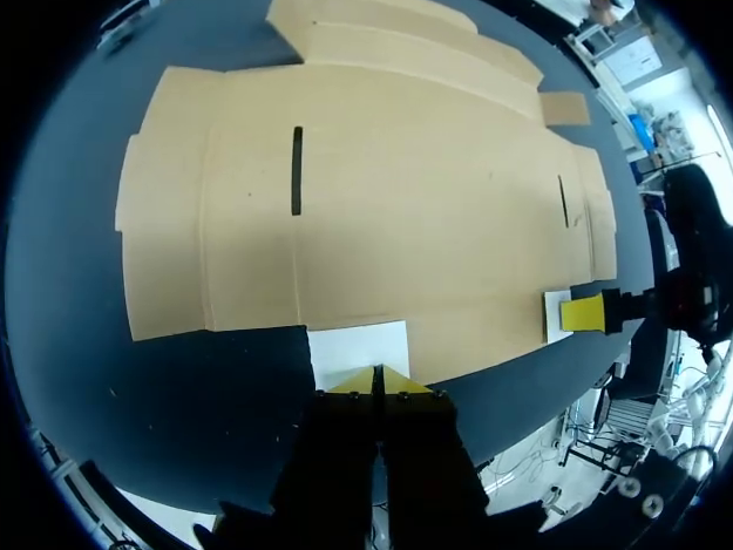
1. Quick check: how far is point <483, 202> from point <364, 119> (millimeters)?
approximately 85 mm
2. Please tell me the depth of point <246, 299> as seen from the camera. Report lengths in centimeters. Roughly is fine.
approximately 10 cm
